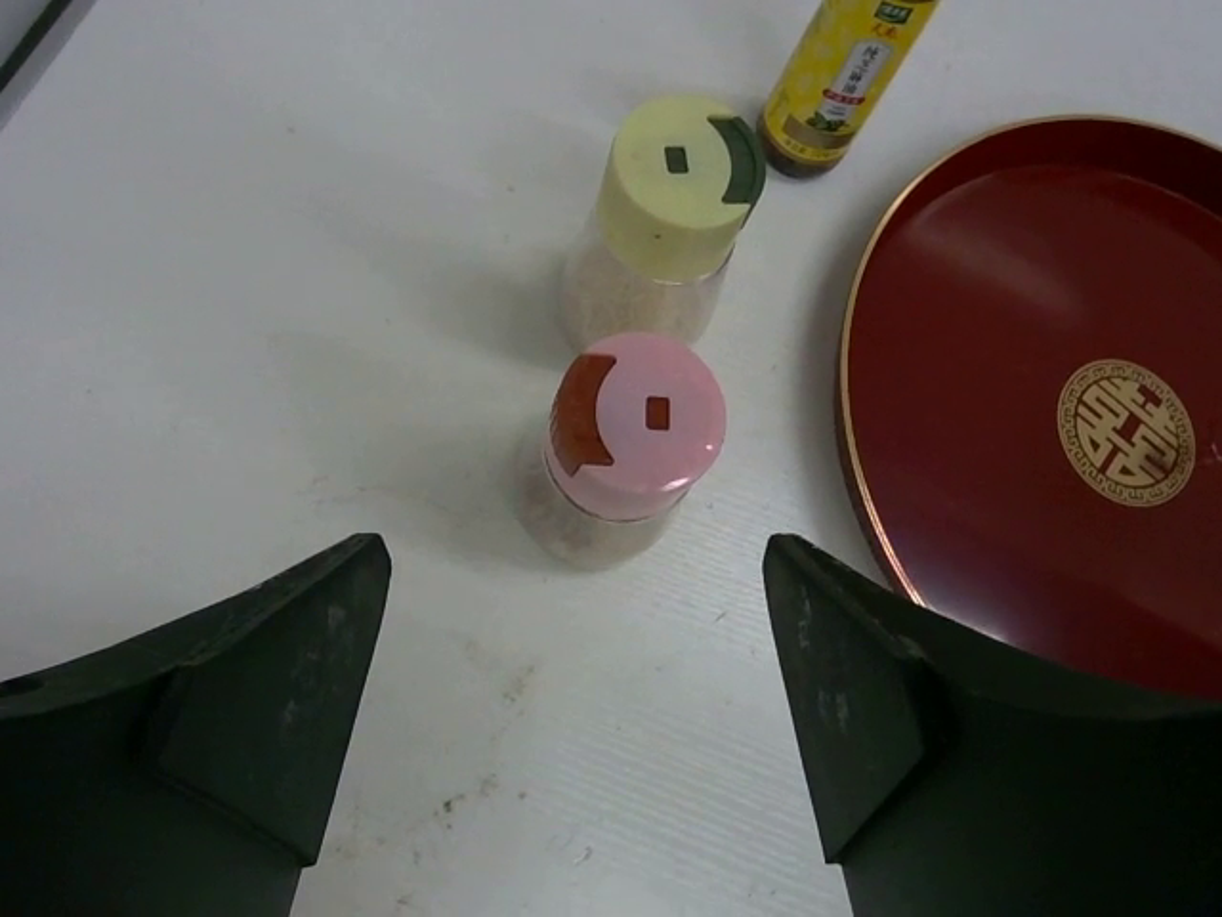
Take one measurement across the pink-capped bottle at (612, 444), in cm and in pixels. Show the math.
Actual size ≈ 4.3 cm
Edge pixels: (554, 401), (681, 495)
Size in the image = √((681 - 554)² + (495 - 401)²) = 158 px
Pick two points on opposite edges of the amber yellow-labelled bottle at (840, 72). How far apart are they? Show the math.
Actual size ≈ 4.0 cm
Edge pixels: (798, 46), (881, 98)
Size in the image = √((881 - 798)² + (98 - 46)²) = 98 px
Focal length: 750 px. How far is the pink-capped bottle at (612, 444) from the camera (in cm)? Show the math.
Depth = focal length × actual size / size in the image = 750 × 4.3 / 158 = 20.4 cm
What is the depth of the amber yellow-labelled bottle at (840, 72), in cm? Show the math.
Depth = focal length × actual size / size in the image = 750 × 4.0 / 98 = 30.6 cm
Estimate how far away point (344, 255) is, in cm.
31.3
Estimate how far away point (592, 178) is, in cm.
33.7
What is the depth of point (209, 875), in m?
0.09
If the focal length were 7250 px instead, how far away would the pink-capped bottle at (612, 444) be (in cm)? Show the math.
Depth = focal length × actual size / size in the image = 7250 × 4.3 / 158 = 197.3 cm
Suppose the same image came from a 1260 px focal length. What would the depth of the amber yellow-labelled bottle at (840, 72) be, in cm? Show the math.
Depth = focal length × actual size / size in the image = 1260 × 4.0 / 98 = 51.4 cm
